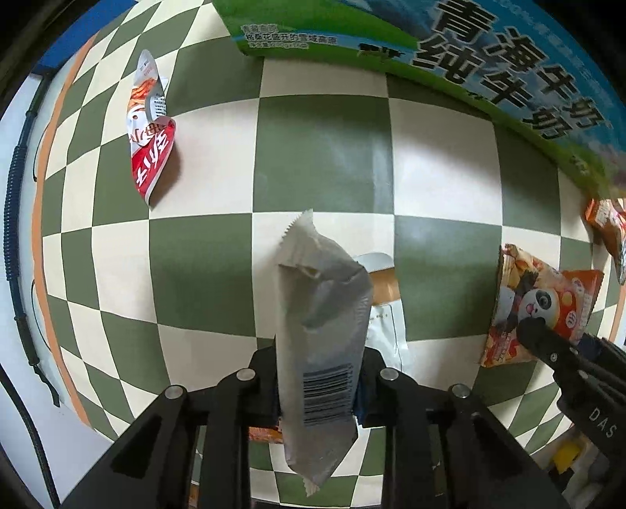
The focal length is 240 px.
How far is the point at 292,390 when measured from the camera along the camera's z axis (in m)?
0.067

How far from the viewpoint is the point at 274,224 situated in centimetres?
12.1

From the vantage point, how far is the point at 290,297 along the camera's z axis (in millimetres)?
61

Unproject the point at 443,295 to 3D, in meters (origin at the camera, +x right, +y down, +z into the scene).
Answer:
(0.072, 0.016, 0.120)

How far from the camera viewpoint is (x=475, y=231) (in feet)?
0.375

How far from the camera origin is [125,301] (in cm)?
13.5

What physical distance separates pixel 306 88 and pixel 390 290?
0.401ft

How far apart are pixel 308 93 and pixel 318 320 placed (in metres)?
0.121

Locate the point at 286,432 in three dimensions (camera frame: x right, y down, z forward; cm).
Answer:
(-1.1, 6.2, 7.4)

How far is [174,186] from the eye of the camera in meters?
0.122

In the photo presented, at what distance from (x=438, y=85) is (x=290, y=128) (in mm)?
93

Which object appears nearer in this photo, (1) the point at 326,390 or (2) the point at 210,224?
(1) the point at 326,390

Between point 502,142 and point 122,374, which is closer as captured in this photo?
point 502,142

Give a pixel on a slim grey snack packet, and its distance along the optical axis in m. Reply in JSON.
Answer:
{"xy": [323, 333], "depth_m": 0.062}

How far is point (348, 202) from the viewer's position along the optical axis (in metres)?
0.117

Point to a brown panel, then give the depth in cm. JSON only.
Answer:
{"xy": [385, 298], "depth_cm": 12.2}

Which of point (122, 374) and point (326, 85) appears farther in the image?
point (122, 374)

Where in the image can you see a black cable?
(16,219)

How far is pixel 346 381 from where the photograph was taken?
6.9 centimetres

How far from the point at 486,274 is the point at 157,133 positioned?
0.218m
